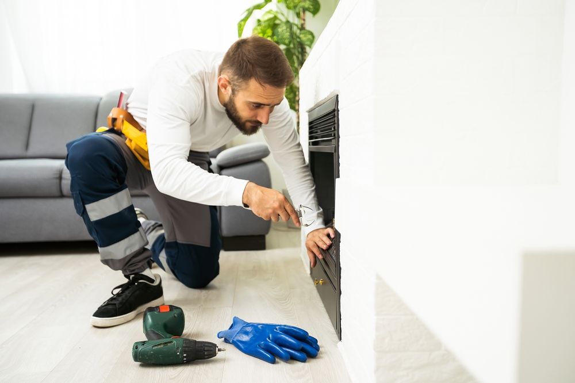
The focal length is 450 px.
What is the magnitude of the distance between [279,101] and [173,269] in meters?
0.94

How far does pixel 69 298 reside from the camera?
1891 millimetres

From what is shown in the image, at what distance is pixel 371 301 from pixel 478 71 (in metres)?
0.52

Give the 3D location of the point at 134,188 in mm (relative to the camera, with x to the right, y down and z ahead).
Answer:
(-679, -11, 1997)

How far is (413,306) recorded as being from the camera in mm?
464

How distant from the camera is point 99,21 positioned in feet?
12.2

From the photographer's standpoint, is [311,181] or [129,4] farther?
[129,4]

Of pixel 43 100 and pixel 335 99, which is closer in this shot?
pixel 335 99

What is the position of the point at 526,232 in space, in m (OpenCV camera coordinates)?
(0.20, 0.03, 0.38)

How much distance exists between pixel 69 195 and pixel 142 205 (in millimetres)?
417

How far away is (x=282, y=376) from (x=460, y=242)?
0.94 meters

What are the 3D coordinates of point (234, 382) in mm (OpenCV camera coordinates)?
(-135, 490, 1158)

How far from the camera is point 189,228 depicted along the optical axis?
201cm

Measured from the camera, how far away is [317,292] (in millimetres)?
1916

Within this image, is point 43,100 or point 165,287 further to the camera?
point 43,100

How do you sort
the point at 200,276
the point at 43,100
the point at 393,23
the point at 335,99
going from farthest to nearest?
1. the point at 43,100
2. the point at 200,276
3. the point at 335,99
4. the point at 393,23

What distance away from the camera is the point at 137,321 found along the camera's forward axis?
1.63 metres

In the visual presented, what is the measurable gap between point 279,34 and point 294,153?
1915mm

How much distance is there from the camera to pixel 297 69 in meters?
3.54

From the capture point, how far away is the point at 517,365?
0.33 meters

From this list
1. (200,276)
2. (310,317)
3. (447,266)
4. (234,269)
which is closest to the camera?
(447,266)

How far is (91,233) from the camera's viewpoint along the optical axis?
1698 mm

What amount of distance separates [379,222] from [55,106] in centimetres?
339
